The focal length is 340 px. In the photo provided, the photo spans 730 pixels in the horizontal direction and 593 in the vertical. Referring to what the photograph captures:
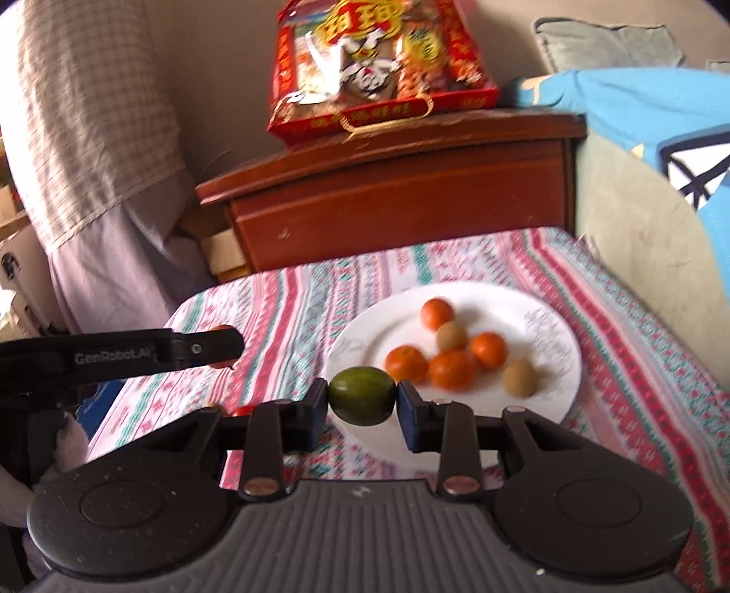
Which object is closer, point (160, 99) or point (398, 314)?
point (398, 314)

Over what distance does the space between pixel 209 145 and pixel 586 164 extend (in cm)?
81.2

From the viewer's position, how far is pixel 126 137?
0.451 metres

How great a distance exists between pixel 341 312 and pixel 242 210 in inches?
7.62

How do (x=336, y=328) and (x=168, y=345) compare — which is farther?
(x=336, y=328)

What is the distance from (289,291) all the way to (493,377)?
0.277 metres

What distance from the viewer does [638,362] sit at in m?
0.198

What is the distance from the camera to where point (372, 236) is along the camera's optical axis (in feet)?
1.368

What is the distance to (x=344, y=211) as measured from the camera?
40.2cm

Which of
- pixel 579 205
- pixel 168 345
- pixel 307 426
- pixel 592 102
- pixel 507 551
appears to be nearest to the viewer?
pixel 507 551

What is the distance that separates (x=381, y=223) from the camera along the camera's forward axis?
1.336 feet

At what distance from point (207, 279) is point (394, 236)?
396 millimetres

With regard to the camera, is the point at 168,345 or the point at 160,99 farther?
the point at 160,99

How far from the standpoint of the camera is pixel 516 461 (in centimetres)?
6.6

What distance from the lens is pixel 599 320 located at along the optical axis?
24.8cm

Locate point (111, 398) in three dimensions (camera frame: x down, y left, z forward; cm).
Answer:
(16.3, 44.1, 46.7)

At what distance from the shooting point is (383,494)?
0.181ft

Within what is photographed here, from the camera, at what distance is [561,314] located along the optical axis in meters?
0.275

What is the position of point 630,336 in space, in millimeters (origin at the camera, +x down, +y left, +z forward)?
(25, -227, 218)

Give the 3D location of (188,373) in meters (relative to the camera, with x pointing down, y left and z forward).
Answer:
(0.075, 0.192, 0.340)

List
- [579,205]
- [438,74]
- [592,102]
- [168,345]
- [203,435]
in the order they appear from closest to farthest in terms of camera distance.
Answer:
[203,435], [168,345], [592,102], [579,205], [438,74]

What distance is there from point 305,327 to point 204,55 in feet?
2.468

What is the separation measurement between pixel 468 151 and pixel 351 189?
145 millimetres
